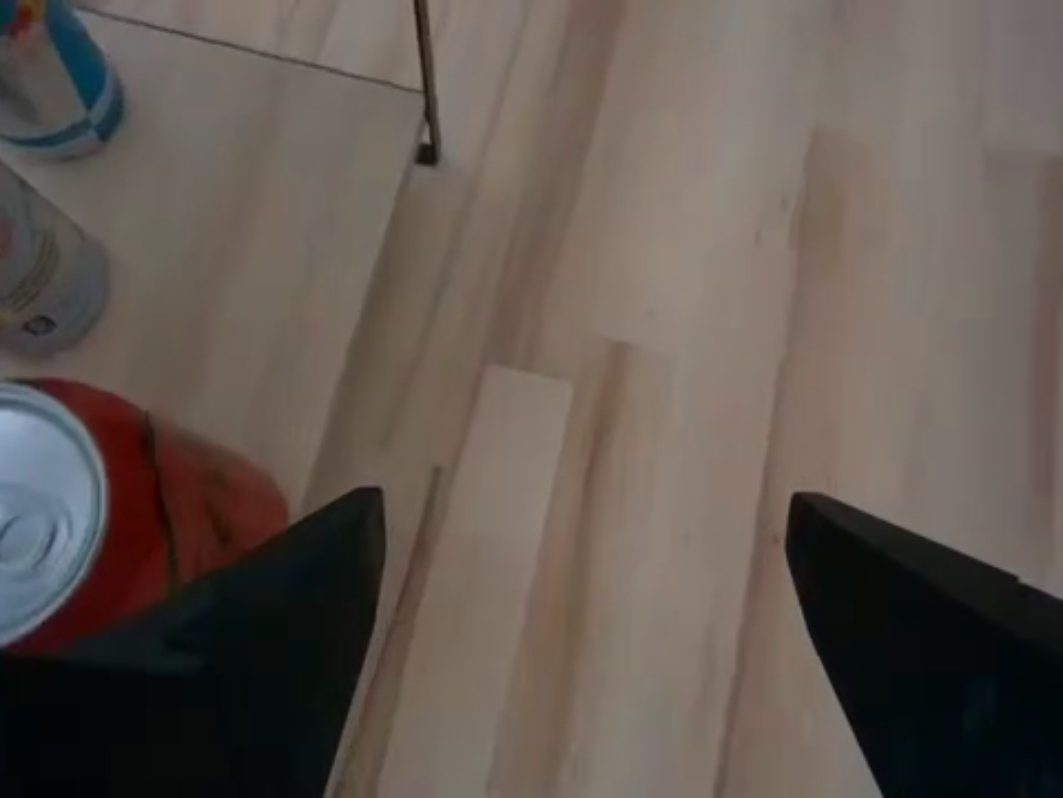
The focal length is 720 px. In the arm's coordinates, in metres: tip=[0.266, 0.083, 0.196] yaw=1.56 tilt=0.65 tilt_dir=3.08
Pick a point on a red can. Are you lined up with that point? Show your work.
Red can: pixel (32, 508)
Where the gripper would land, going straight down: (549, 593)
Error right in the picture ≈ -0.112 m
Error up in the picture ≈ 0.009 m
Picture right, in the arm's axes = (cos(yaw), sin(yaw)) = (cos(1.56), sin(1.56)) = (0.011, 1.000)
Picture up, in the arm's axes = (-sin(yaw), cos(yaw)) = (-1.000, 0.011)
Move = error right * picture right + error up * picture up = -0.112 * (0.011, 1.000) + 0.009 * (-1.000, 0.011) = (-0.010, -0.112) m
Target = tip + move = (0.266, 0.083) + (-0.010, -0.112) = (0.256, -0.029) m
Distance to move = sqrt((-0.010)^2 + (-0.112)^2) = 0.112 m
Lined up (within 0.02 m)? 0.112 >= 0.02, so no
